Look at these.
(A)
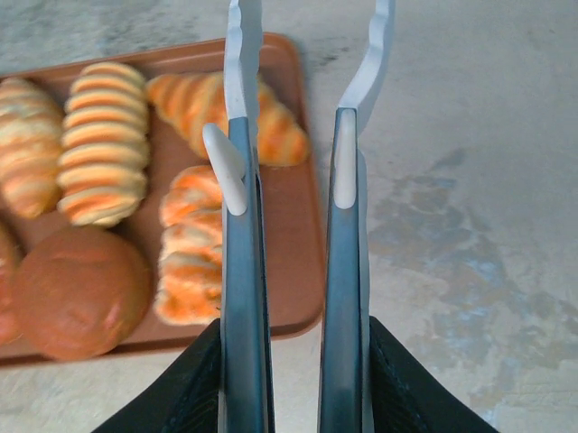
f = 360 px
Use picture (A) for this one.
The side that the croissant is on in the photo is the left.
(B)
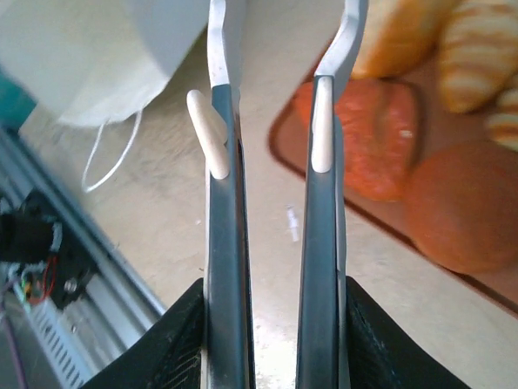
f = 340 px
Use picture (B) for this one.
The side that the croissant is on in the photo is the right.
